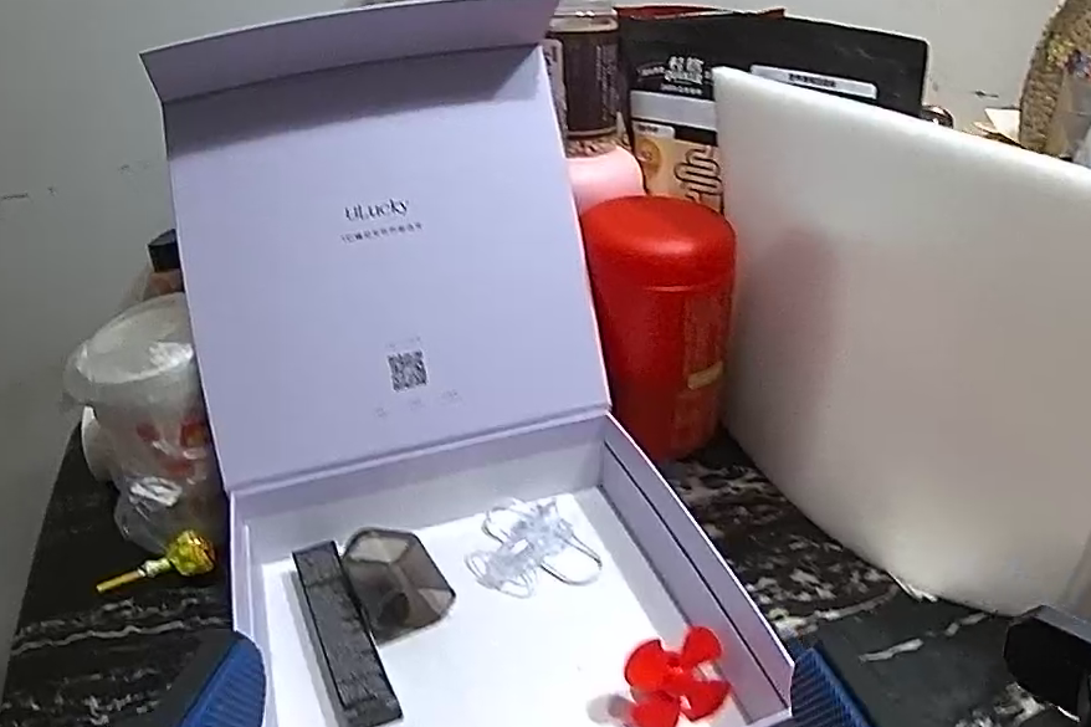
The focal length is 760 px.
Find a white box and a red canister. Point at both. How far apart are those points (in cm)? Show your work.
White box: at (369, 167), depth: about 39.4 cm
Red canister: at (659, 256), depth: about 40.9 cm
Gap in the image plane: about 16.6 cm
Depth gap = 40.9 - 39.4 = 1.5 cm
Total distance = sqrt(gap in the image plane^2 + depth gap^2) = sqrt(16.6^2 + 1.5^2) = 16.7 cm
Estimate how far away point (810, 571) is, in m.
0.406
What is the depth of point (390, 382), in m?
0.408
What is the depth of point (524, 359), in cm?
42.5
